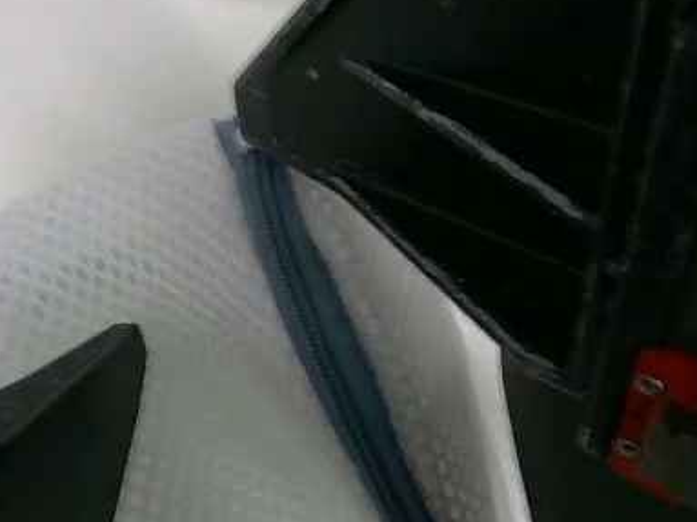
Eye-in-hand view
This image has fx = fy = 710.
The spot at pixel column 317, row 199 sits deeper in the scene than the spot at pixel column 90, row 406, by 3cm.
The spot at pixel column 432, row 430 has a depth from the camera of 14cm.
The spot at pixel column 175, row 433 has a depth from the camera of 13cm.
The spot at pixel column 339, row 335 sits 14cm from the camera.
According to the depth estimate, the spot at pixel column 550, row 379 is 9cm from the camera.
